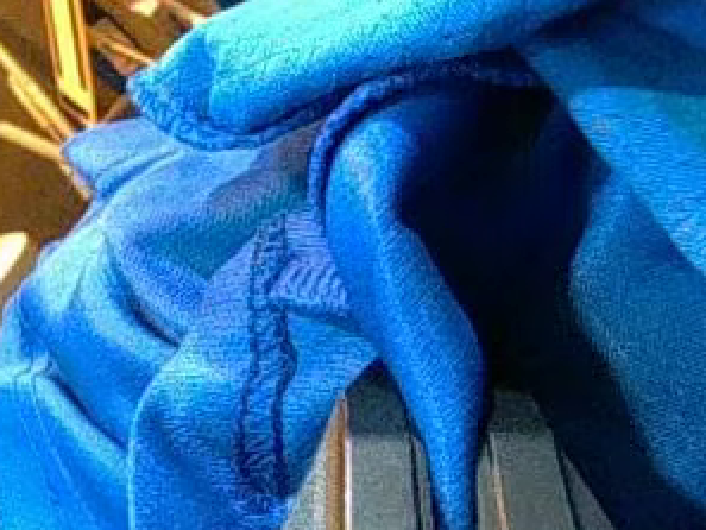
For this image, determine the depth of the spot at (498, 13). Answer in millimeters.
89 mm
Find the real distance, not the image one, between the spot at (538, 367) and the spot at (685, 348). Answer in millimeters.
15 mm
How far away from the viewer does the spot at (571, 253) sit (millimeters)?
101 mm
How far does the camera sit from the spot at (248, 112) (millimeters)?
104 mm
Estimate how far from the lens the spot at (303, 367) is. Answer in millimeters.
99 mm
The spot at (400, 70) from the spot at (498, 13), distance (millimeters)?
12 mm
